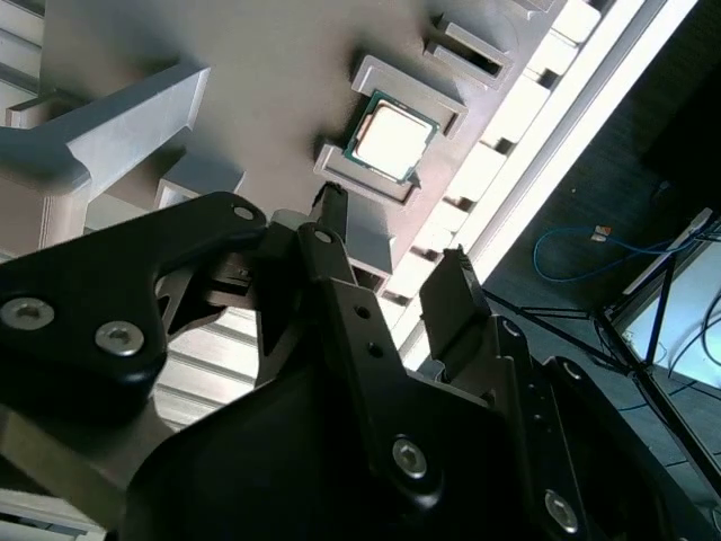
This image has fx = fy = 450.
Question: Say the depth of the surface at (x=509, y=386).
Options: 0.092 m | 0.168 m
Answer: 0.092 m

Question: Depth check: which is nearer the camera, the grey fixture tray near (x=281, y=103) or the surface at (x=334, y=259)?
Options: the surface at (x=334, y=259) | the grey fixture tray near (x=281, y=103)
Answer: the surface at (x=334, y=259)

Question: In this image, which is closer: the cpu near (x=390, y=136) or the surface at (x=139, y=239)?
Options: the cpu near (x=390, y=136) | the surface at (x=139, y=239)
Answer: the surface at (x=139, y=239)

Question: The surface at (x=274, y=153) and the surface at (x=43, y=236): which is further from the camera?
Options: the surface at (x=274, y=153) | the surface at (x=43, y=236)
Answer: the surface at (x=274, y=153)

Question: What's the camera depth reading for the surface at (x=101, y=218)?
Options: 0.273 m | 0.490 m
Answer: 0.273 m

Question: How far would I have to move to get from the grey fixture tray near (x=281, y=103) to the surface at (x=139, y=239) in a straight line?
Options: 0.076 m | 0.165 m | 0.035 m
Answer: 0.165 m

